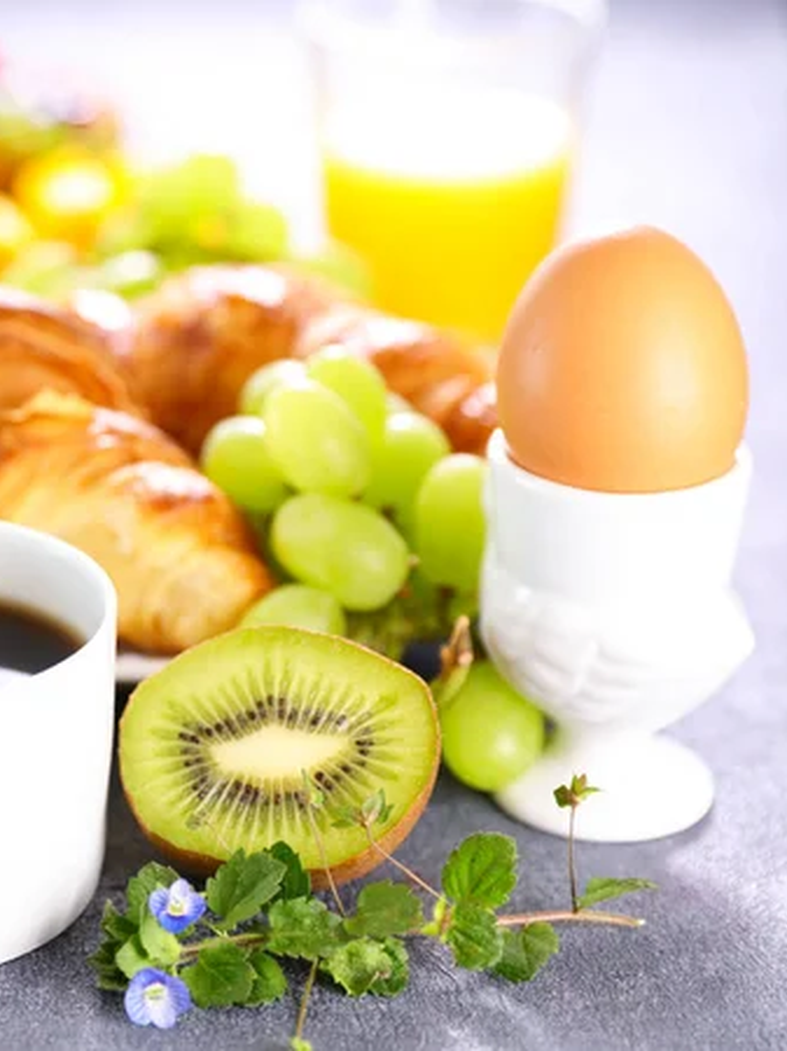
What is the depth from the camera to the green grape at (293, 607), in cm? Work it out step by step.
Opposite edges: (241, 620), (347, 631)
Physical span across the view ≈ 2.2 cm
Span in the image = sqrt((347 - 241)^2 + (631 - 620)^2) = 107 px
Focal length ≈ 2190 px
Depth = focal length * physical span / span in the image = 2190 * 2.2 / 107 = 45.0 cm
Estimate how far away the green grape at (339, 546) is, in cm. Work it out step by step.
Opposite edges: (276, 512), (404, 584)
Physical span across the view ≈ 3.0 cm
Span in the image = sqrt((404 - 276)^2 + (584 - 512)^2) = 147 px
Depth = focal length * physical span / span in the image = 2190 * 3.0 / 147 = 44.7 cm
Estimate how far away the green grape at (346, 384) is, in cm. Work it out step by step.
Opposite edges: (309, 357), (384, 432)
Physical span across the view ≈ 2.3 cm
Span in the image = sqrt((384 - 309)^2 + (432 - 357)^2) = 106 px
Depth = focal length * physical span / span in the image = 2190 * 2.3 / 106 = 47.5 cm
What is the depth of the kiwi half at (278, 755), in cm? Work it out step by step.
Opposite edges: (118, 755), (440, 755)
Physical span across the view ≈ 5.9 cm
Span in the image = 440 - 118 = 322 px
Depth = focal length * physical span / span in the image = 2190 * 5.9 / 322 = 40.1 cm
